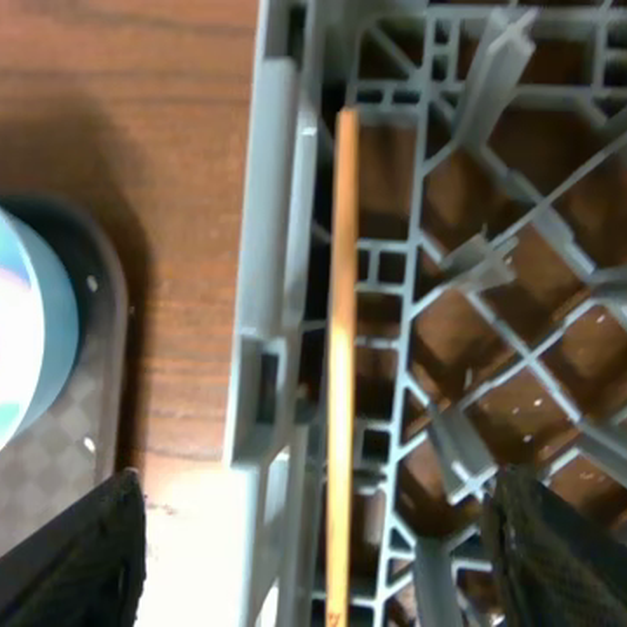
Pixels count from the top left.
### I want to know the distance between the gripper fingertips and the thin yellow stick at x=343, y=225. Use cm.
Approximately 7.5 cm.

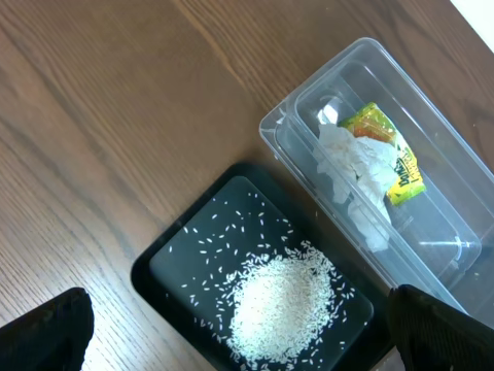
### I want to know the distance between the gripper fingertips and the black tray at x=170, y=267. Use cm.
Approximately 31.2 cm.

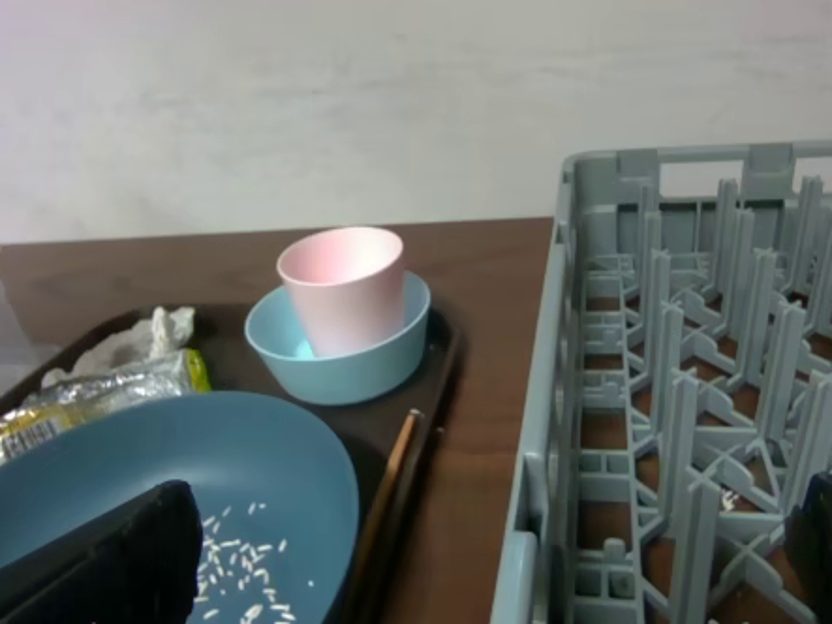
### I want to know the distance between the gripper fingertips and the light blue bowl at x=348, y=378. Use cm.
Approximately 27.9 cm.

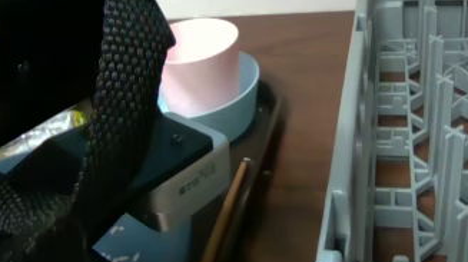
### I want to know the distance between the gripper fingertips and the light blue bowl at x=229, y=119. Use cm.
Approximately 28.1 cm.

